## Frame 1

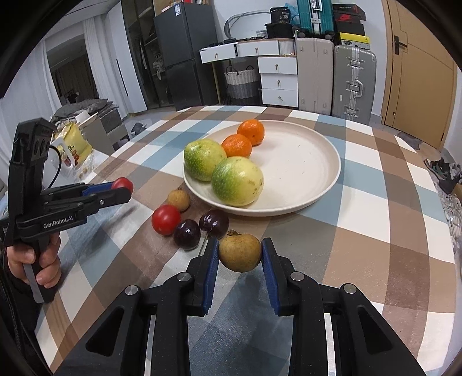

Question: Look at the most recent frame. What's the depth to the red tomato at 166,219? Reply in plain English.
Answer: About 15.6 cm from the camera.

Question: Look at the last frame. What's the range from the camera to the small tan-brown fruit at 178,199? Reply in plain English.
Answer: The camera is 17.7 cm from the small tan-brown fruit at 178,199.

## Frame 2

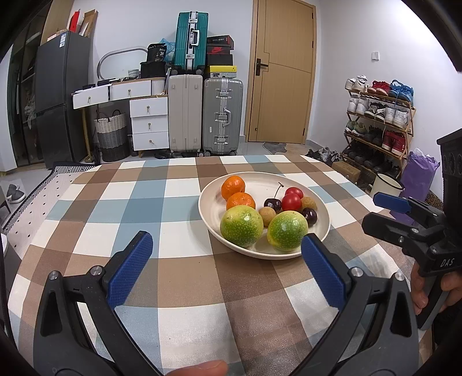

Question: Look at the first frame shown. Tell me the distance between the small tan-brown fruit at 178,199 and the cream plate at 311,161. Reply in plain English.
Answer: 17.3 cm

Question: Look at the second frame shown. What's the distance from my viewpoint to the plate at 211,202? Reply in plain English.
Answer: It's about 27.1 cm away.

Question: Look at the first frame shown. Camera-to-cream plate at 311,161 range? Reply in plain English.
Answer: It's about 21.9 cm away.

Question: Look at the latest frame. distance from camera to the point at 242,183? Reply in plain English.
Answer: Its depth is about 27.7 cm.

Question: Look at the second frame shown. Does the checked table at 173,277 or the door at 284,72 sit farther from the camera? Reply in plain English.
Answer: It's the door.

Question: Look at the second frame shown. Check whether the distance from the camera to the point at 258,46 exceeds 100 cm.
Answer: Yes.

